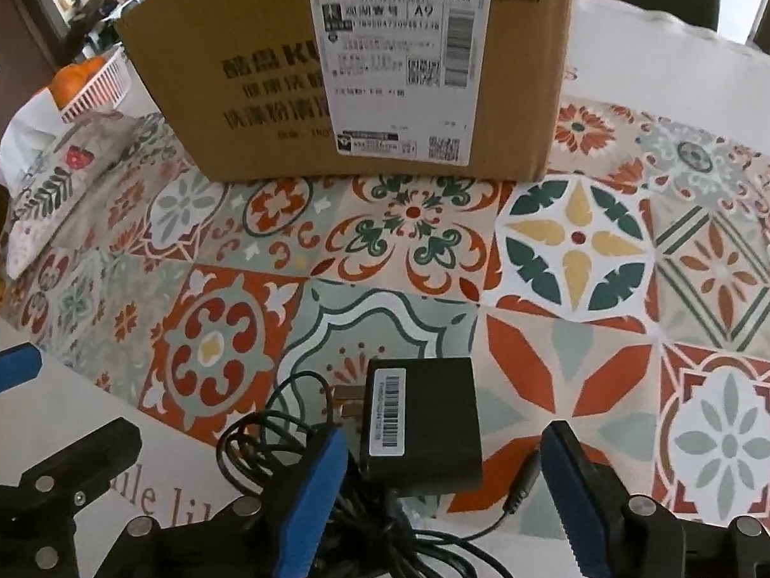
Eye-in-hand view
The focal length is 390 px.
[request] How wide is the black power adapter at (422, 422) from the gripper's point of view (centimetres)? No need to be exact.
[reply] 4 centimetres
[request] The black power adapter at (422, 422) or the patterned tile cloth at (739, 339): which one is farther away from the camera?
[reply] the patterned tile cloth
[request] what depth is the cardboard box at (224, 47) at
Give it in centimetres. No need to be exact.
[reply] 13 centimetres
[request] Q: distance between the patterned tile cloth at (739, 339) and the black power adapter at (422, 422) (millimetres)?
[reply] 175 millimetres
